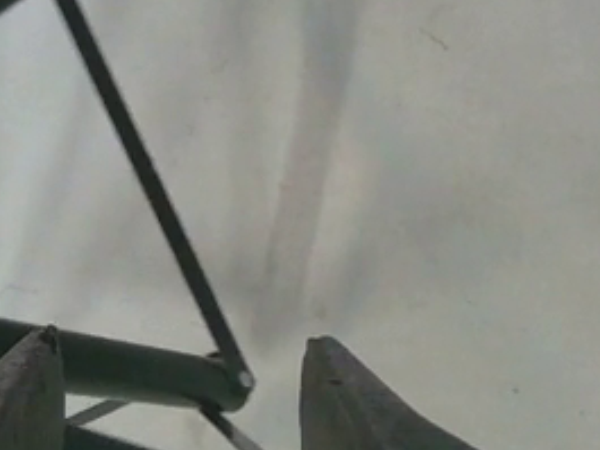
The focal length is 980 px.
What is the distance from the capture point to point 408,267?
1.141ft

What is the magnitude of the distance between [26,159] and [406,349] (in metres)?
0.224

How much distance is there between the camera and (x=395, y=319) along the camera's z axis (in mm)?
346

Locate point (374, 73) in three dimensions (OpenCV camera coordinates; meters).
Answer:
(0.027, -0.057, 0.372)

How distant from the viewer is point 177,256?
390 mm

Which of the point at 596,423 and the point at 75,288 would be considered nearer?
the point at 596,423

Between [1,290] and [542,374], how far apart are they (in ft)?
0.853

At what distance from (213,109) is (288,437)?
140mm

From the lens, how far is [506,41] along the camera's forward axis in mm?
348

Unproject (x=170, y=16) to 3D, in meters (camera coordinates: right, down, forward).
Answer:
(-0.059, -0.093, 0.436)

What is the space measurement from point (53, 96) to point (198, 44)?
0.088 meters

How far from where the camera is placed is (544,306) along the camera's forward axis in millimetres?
320

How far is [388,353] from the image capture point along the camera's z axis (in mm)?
345

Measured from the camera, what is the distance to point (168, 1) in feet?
1.438

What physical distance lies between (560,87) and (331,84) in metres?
0.088

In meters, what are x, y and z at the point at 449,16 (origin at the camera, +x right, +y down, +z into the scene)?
(0.052, -0.075, 0.361)

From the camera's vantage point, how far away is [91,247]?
0.430 metres

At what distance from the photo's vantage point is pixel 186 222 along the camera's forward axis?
15.90 inches

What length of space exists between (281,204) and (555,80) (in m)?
0.110
